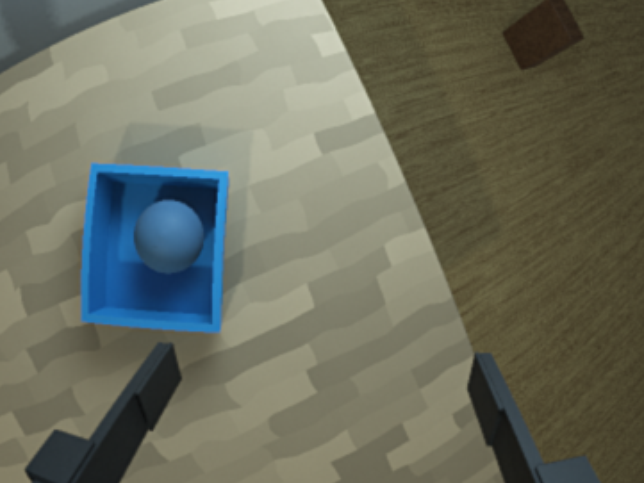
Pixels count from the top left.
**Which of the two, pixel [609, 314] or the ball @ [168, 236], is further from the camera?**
Pixel [609, 314].

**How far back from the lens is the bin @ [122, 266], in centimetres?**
Approx. 37.4 centimetres.

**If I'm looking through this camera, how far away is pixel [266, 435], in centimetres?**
Approx. 40.3 centimetres.

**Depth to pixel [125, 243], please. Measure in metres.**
Approx. 0.376 metres.

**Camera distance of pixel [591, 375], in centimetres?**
Approx. 145.0 centimetres.

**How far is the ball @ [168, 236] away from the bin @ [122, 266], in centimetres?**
Approx. 9.8 centimetres.

